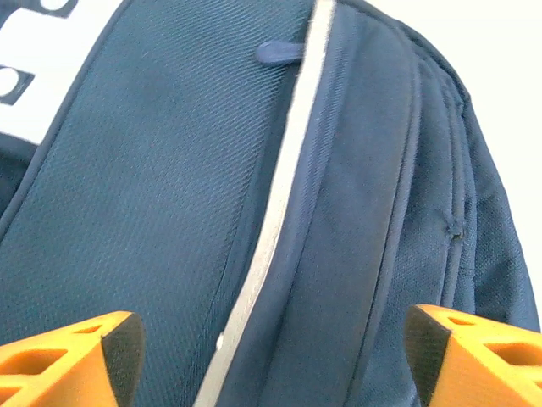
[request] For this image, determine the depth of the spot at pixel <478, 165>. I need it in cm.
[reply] ~15.8 cm
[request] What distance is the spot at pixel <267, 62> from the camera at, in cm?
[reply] ~16.2 cm
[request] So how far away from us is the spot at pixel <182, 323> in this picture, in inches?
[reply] ~5.1 in
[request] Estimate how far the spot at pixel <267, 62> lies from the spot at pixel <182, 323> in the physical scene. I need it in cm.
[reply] ~12.6 cm
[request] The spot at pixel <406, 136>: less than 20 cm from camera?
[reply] Yes
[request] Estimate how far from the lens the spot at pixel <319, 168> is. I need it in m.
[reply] ~0.142 m
